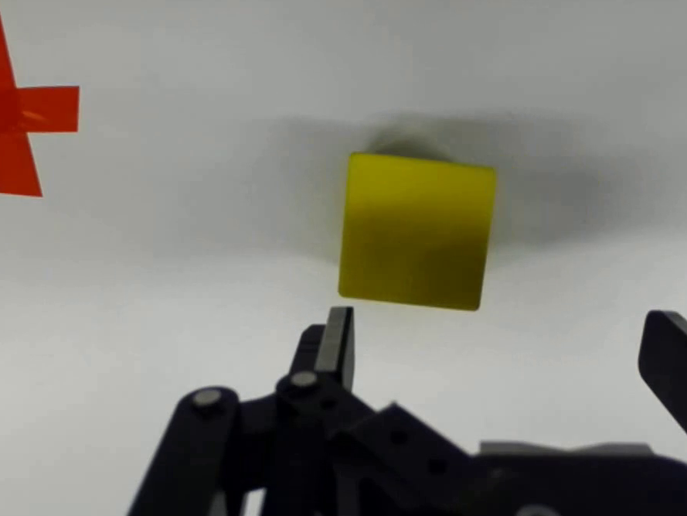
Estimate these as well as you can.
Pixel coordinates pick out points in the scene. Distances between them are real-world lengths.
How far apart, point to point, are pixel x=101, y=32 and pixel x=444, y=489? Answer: 22.6 cm
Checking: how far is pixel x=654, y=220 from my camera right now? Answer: 21.7 cm
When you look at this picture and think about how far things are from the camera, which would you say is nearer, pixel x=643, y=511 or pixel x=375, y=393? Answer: pixel x=643, y=511
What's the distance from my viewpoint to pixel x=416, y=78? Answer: 21.7 cm
